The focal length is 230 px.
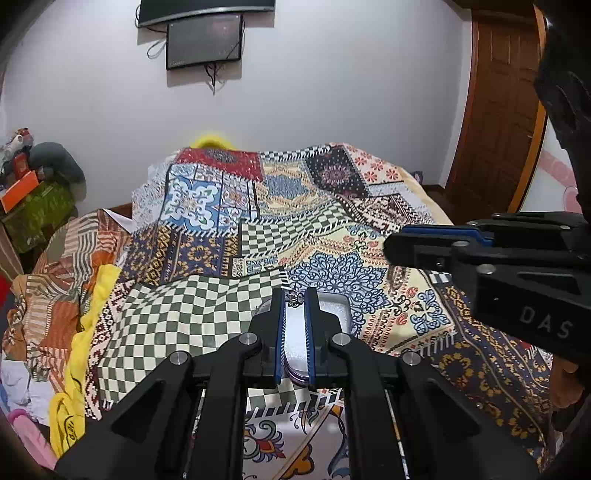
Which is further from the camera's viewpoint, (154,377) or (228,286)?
(228,286)

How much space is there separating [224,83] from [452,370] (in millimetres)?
1386

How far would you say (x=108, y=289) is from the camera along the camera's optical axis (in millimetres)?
301

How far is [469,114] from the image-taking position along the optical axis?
132.7 centimetres

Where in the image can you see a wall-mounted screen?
[203,43]

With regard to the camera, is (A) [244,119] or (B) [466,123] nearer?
(A) [244,119]

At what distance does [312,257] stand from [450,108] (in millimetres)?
2096

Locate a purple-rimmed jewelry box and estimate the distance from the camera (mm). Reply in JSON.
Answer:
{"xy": [332, 306], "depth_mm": 225}

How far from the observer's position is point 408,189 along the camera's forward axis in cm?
60.2

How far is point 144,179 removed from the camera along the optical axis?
1.14 m

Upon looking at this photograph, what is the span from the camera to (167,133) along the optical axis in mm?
1039

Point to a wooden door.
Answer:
(495,110)

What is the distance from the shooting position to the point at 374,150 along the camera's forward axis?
1.53m

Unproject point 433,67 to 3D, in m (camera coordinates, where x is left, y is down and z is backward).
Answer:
(-1.081, -1.345, -1.155)

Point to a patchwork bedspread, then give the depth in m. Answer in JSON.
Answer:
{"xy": [324, 230], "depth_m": 0.380}

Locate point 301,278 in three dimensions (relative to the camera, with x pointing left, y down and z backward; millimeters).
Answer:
(-7, 51, -284)

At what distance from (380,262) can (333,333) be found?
0.23m

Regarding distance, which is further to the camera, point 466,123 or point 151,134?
point 466,123

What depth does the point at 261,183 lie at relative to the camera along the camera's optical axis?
0.58m

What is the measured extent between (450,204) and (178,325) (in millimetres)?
2269

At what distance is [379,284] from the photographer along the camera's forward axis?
0.878 feet
